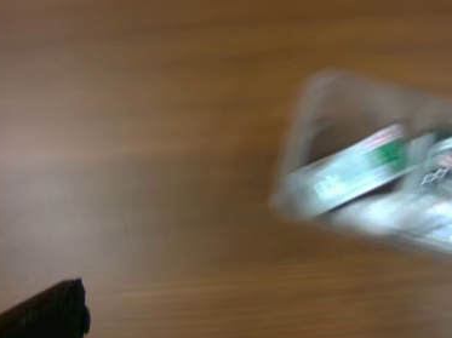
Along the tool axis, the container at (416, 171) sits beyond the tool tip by 29 cm.
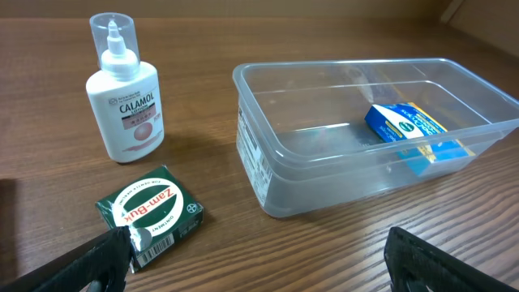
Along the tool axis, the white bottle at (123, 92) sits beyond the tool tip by 14 cm.
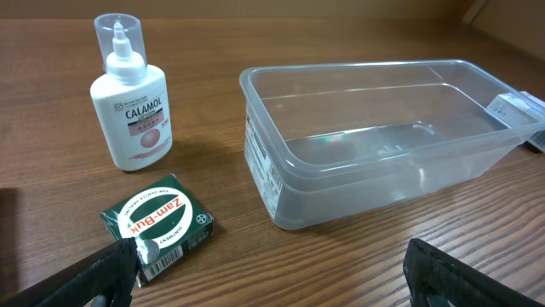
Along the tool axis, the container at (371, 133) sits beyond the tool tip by 28 cm.
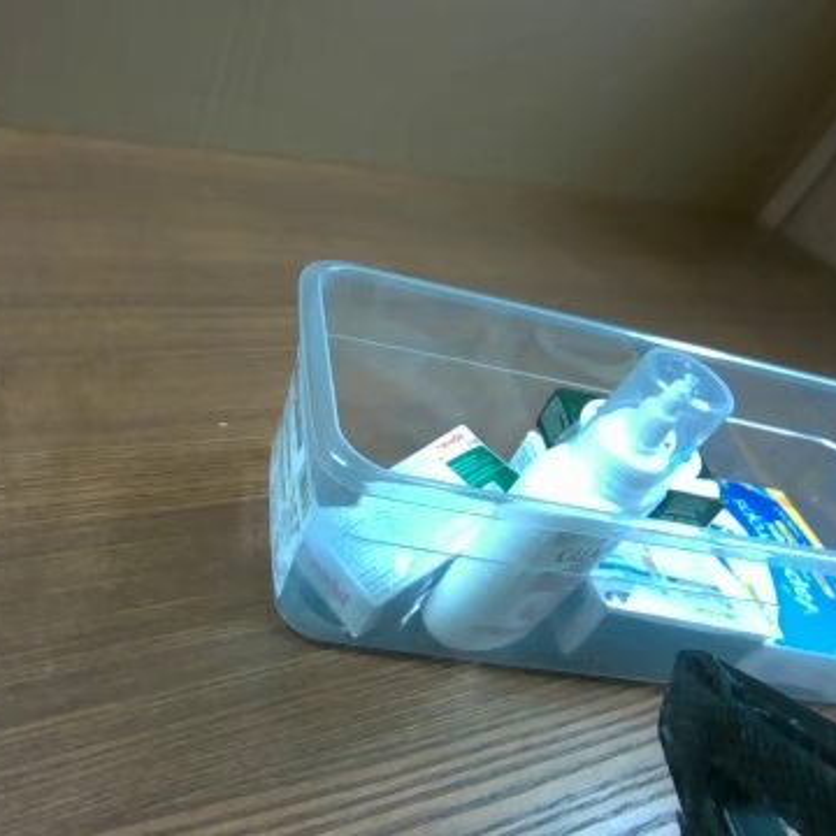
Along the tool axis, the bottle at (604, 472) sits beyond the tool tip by 16 cm.
